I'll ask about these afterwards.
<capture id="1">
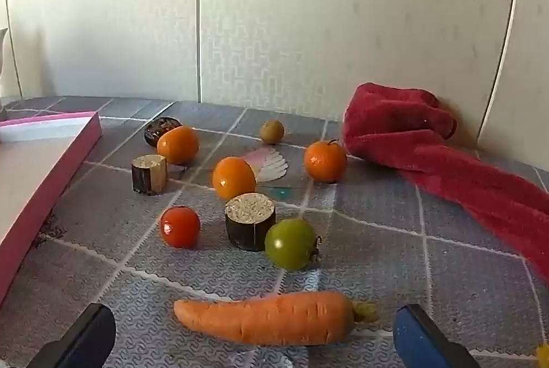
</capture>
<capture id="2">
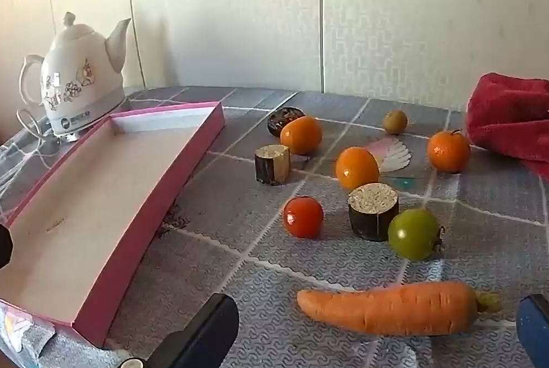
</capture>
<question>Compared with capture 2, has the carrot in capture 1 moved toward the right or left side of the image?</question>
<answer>left</answer>
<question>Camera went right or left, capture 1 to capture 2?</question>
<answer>left</answer>
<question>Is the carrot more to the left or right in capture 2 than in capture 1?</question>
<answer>right</answer>
